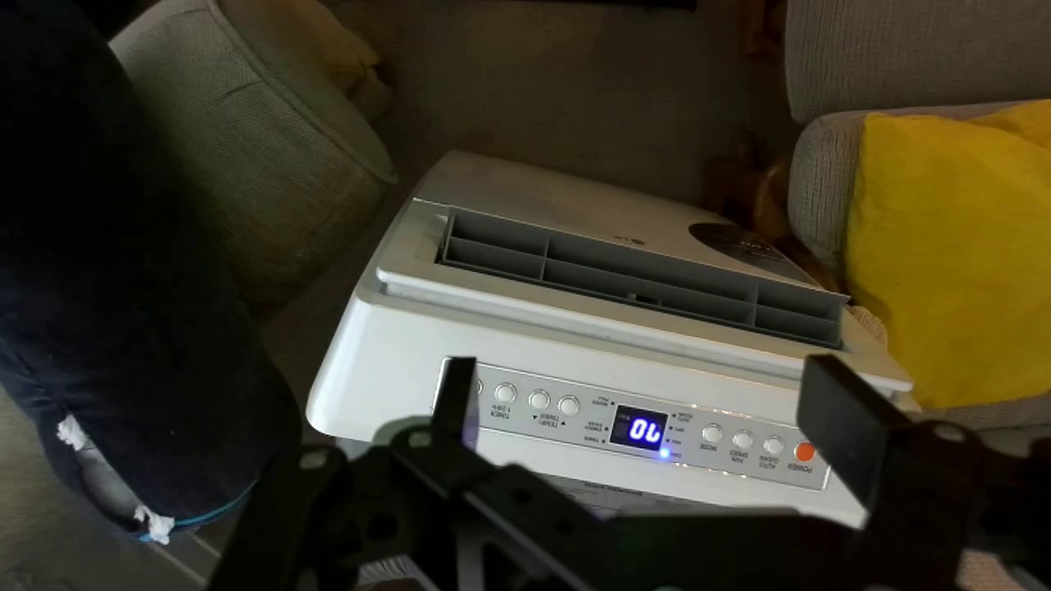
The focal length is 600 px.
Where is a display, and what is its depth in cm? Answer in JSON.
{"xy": [640, 423], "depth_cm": 45.7}
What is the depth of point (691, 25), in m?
1.173
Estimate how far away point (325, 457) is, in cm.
10.8
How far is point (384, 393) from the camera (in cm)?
44.0
